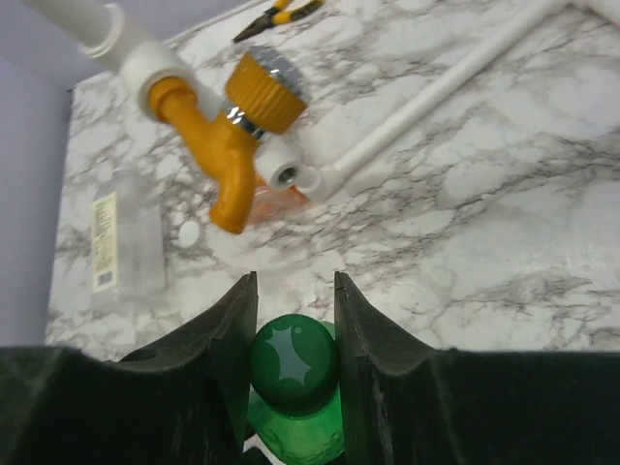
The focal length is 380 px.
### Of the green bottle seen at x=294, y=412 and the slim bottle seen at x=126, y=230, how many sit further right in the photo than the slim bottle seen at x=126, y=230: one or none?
one

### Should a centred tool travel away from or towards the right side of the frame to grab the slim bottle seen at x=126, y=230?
away from

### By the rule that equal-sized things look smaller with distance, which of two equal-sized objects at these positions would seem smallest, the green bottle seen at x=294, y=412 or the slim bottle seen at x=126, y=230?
the slim bottle

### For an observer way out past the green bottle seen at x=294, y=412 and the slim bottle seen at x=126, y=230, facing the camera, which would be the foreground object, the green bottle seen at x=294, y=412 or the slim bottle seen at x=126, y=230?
the slim bottle

